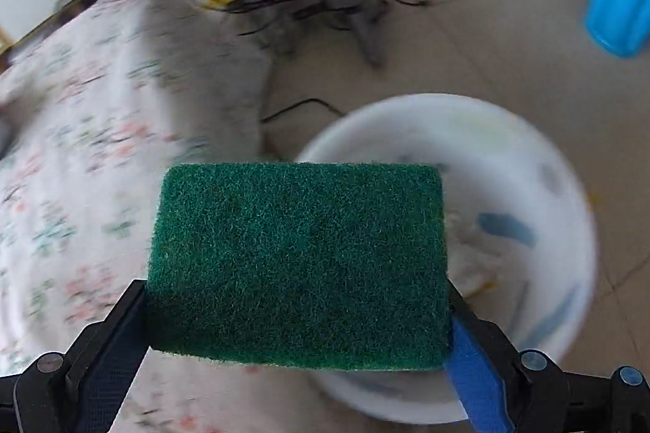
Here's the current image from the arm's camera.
The sponge, compared to the white bucket at (x=500, y=169), appears on the left side in the image.
Pushing the white bucket at (x=500, y=169) to the sponge moves it, in depth from the camera, closer
Toward the sponge, the white bucket at (x=500, y=169) must move in the image in this vertical direction: down.
